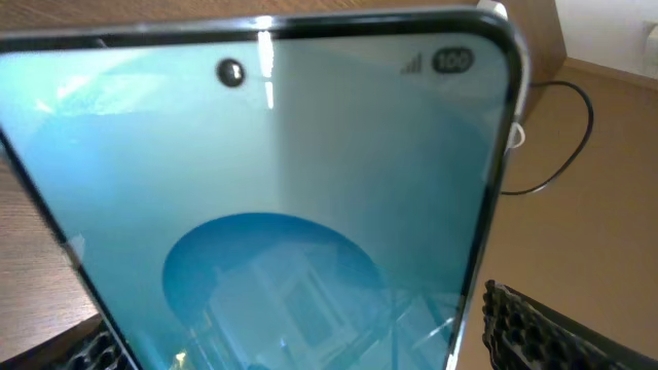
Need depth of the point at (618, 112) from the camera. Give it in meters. 0.679 meters
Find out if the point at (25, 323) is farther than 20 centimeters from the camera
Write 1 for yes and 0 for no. 1
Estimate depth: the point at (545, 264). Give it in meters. 0.720 meters
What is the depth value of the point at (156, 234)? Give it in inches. 2.5 inches
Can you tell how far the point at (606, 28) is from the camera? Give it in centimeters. 54.8 centimeters
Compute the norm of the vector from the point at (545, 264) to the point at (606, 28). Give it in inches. 18.4 inches
